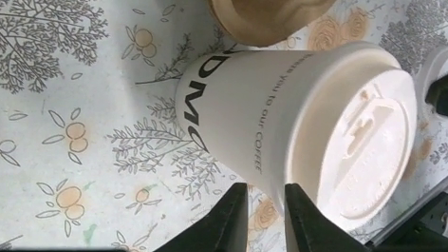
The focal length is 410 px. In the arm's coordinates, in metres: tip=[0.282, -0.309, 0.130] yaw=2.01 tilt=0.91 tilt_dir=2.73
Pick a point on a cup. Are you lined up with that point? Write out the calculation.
Cup: pixel (300, 115)
Where the gripper would land, going straight down: (125, 118)
Offset right in the image ≈ 0.022 m
Offset up in the image ≈ 0.021 m
Image right, in the arm's axes = (cos(yaw), sin(yaw)) = (cos(2.01), sin(2.01)) = (-0.425, 0.905)
Image up, in the arm's axes = (-sin(yaw), cos(yaw)) = (-0.905, -0.425)
Move = offset right · image right + offset up · image up = 0.022 · (-0.425, 0.905) + 0.021 · (-0.905, -0.425) = (-0.028, 0.011) m
New position = tip + move = (0.282, -0.309) + (-0.028, 0.011) = (0.254, -0.298) m
Distance to move = √((-0.028)² + 0.011²) = 0.030 m
Lined up (within 0.02 m)? 0.030 ≥ 0.02, so no
